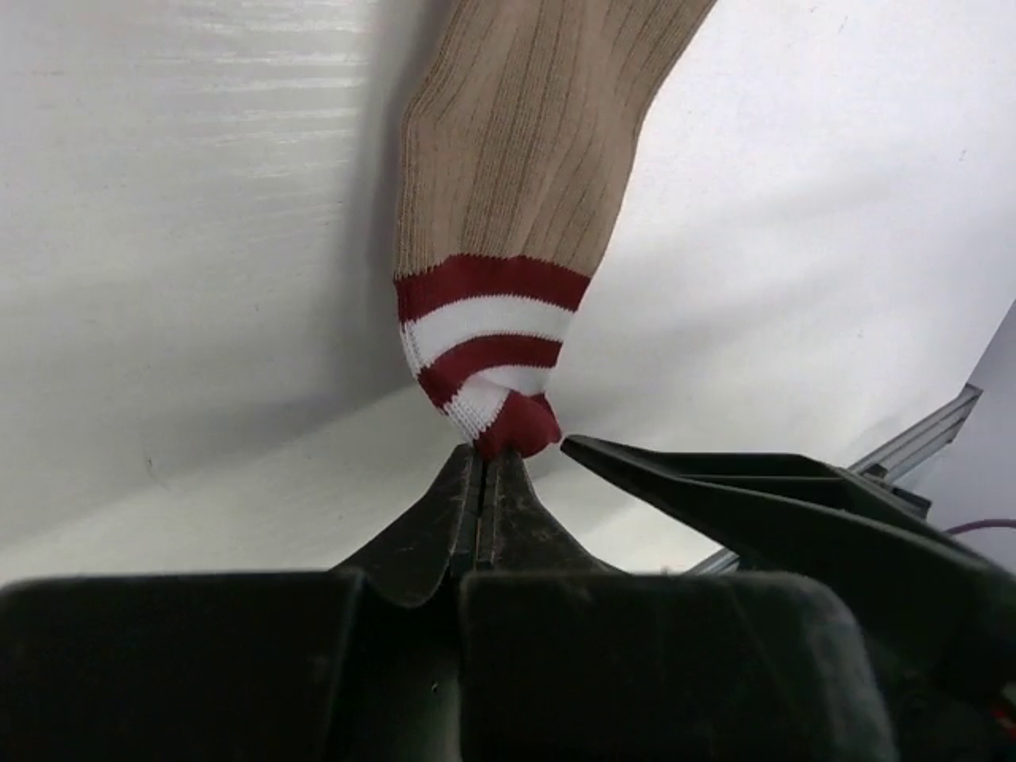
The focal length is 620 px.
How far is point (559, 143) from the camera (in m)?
0.149
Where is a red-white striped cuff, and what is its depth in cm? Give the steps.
Pixel: (484, 321)
Endpoints: (463, 436), (496, 259)
Apparent size = sqrt((496 - 463)^2 + (436 - 259)^2) = 180 px
Physical size ≈ 4.5 cm
Distance = focal length * physical size / apparent size = 620 * 4.5 / 180 = 15.5 cm
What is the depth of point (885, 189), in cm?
28.4
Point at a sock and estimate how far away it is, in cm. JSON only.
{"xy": [527, 110], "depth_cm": 14.2}
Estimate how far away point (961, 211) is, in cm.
36.0
